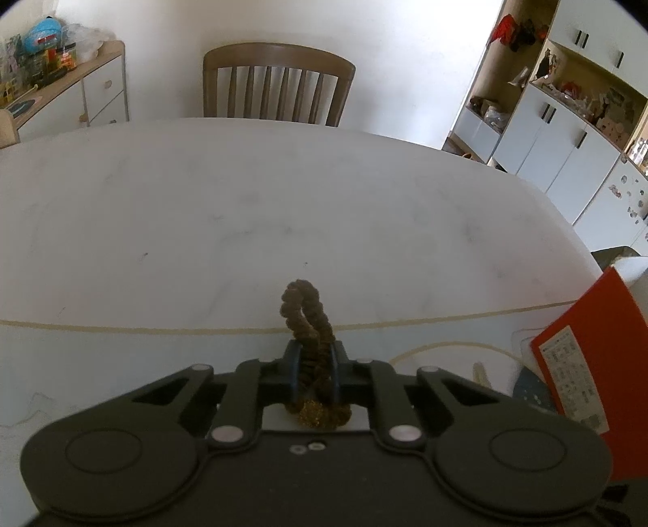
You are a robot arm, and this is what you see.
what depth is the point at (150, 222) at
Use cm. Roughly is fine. 22 cm
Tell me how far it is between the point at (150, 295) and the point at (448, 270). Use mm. 241 mm
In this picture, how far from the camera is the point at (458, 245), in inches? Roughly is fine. 11 in
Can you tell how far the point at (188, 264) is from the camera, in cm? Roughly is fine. 20 cm
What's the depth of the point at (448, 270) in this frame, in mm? 253 mm
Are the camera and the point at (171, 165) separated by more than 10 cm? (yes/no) Yes
